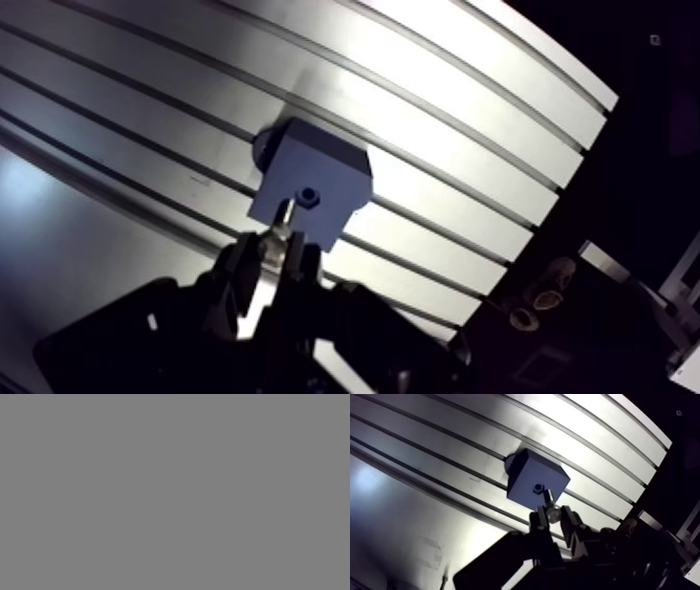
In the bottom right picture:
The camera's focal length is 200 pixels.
Operator: How far off is the bolt located at (549, 503) from whoever took this picture (cm)? Just the number.
Robot: 18.4
Operator: Now determine: the block located at (529, 477) or the point at (428, 575), which is farther from the camera?
Robot: point at (428, 575)
Operator: What distance is the point at (624, 446) from the camera at (cm)? Just the number.
Robot: 34.8
Operator: Report the depth value at the point at (593, 514). (in cm) Just the number.
Robot: 40.9
Operator: how far away is the point at (410, 526) from the camera in this shot
(in cm) Just the number.
Robot: 40.3
